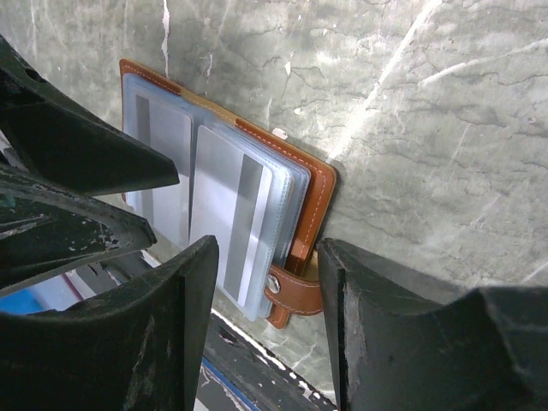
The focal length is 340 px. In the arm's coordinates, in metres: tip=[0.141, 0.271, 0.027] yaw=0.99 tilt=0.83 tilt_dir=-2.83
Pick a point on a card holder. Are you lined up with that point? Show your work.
Card holder: at (295, 295)
Going straight down, the gripper lands at: (277, 239)
Error right in the picture ≈ 0.011 m
Error up in the picture ≈ -0.026 m
Picture right, in the arm's axes = (cos(yaw), sin(yaw)) = (cos(0.99), sin(0.99)) = (0.549, 0.836)
Picture up, in the arm's axes = (-sin(yaw), cos(yaw)) = (-0.836, 0.549)
Move = error right × picture right + error up × picture up = 0.011 × (0.549, 0.836) + (-0.026) × (-0.836, 0.549) = (0.028, -0.005) m
Goal = tip + move = (0.141, 0.271) + (0.028, -0.005) = (0.169, 0.266) m
Length of the move = √(0.028² + (-0.005)²) = 0.028 m
Lined up (within 0.02 m)? 0.028 ≥ 0.02, so no
